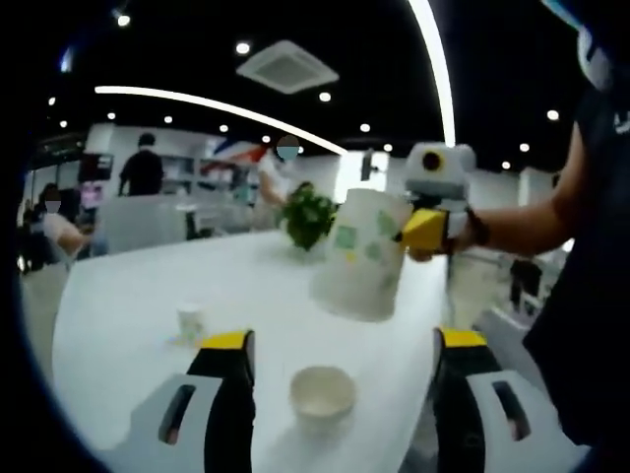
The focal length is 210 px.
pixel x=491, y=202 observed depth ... 429.9cm
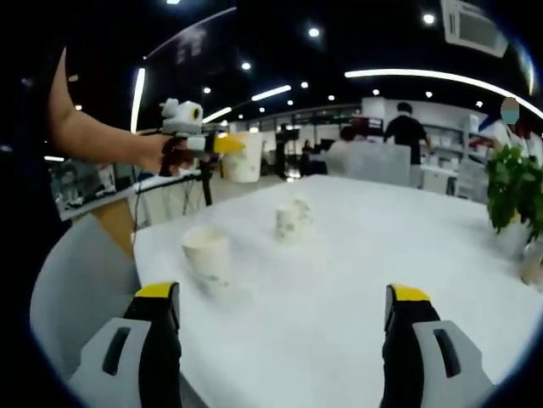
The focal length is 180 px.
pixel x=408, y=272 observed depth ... 26.0cm
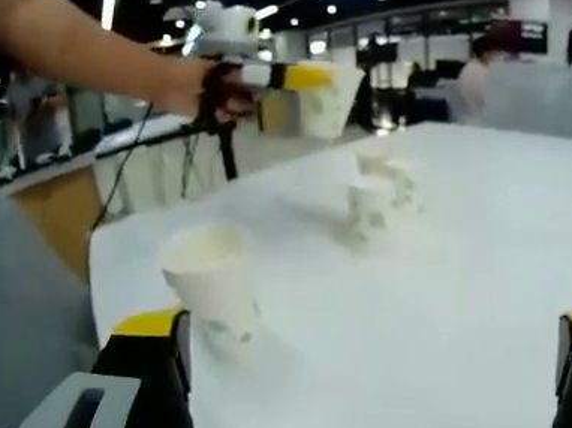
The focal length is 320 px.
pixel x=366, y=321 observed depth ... 26.6cm
